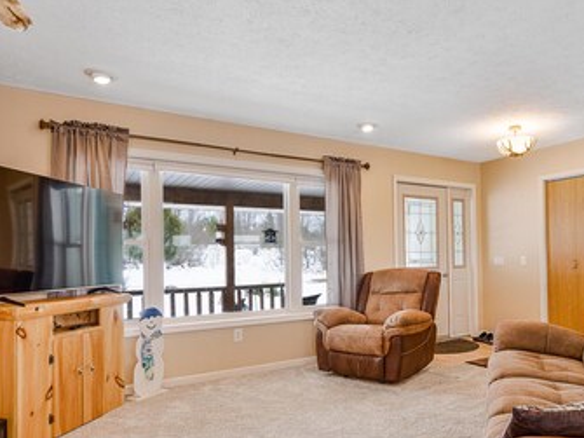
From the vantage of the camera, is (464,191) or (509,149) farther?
(464,191)

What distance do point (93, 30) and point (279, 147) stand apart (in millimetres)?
2198

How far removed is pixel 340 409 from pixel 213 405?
3.23 feet

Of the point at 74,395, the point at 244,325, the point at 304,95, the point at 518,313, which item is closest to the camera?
the point at 74,395

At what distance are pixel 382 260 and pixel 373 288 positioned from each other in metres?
0.64

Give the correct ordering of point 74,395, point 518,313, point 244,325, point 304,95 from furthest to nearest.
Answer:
point 518,313, point 244,325, point 304,95, point 74,395

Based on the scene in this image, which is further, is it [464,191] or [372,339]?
[464,191]

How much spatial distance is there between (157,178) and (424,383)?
3.00 metres

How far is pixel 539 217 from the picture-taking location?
17.0ft

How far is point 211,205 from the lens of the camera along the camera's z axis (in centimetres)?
481

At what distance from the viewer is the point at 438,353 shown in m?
4.96

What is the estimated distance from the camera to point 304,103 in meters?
4.06

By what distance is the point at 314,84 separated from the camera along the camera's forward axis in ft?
11.8

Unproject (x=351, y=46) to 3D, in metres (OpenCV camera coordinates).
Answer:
(0.40, -1.08, 2.94)

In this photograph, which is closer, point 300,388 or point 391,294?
point 300,388

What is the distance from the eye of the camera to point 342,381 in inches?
158

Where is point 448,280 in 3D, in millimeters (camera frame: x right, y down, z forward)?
(2154, 834, 5857)

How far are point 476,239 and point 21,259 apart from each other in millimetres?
5106

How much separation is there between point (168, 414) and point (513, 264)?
14.6 feet

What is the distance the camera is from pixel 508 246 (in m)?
5.64

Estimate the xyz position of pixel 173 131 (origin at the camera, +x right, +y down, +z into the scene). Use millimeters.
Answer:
(-1017, -770, 4468)

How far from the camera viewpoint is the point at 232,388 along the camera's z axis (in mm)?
3993

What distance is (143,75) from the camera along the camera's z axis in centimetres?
364
